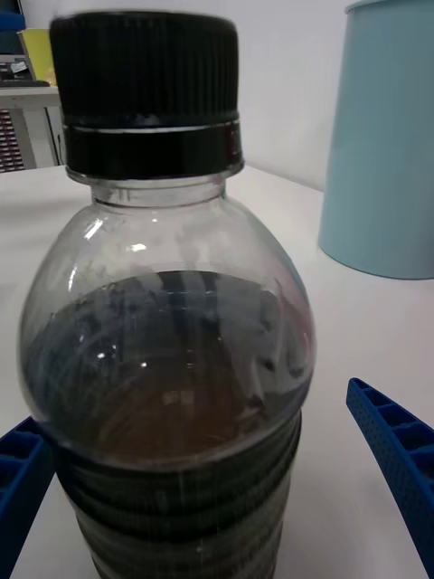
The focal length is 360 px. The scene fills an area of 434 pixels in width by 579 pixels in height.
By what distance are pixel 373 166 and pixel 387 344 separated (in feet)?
0.522

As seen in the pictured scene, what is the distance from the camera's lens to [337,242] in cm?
37.7

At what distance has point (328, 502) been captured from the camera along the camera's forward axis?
0.562ft

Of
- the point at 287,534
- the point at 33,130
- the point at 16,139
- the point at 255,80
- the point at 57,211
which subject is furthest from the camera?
the point at 16,139

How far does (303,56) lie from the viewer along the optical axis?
0.556m

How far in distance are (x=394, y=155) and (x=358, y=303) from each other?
5.13 inches

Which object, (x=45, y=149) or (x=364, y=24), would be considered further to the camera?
(x=45, y=149)

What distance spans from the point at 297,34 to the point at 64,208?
0.453 meters

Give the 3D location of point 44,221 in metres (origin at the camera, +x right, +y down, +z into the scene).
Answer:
(-0.231, -0.097, 0.484)

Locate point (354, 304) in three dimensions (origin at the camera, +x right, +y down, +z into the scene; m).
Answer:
(0.126, 0.011, 0.315)

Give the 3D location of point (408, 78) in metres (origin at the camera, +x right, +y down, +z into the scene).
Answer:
(0.150, -0.164, 0.269)

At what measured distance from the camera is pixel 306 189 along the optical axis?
60.8 cm

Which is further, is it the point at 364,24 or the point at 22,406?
the point at 364,24

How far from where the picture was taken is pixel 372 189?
324mm

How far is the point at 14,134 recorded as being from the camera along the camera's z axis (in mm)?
2465

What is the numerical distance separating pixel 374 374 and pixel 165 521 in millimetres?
198

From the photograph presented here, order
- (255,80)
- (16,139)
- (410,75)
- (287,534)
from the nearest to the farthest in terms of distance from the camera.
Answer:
(287,534), (410,75), (255,80), (16,139)

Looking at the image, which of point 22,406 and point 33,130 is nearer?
point 22,406

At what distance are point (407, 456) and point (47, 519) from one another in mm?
160

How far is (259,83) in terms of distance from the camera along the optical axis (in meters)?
0.658

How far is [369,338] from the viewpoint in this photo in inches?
10.83

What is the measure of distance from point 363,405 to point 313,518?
0.076 m

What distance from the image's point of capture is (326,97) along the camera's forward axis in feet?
1.779
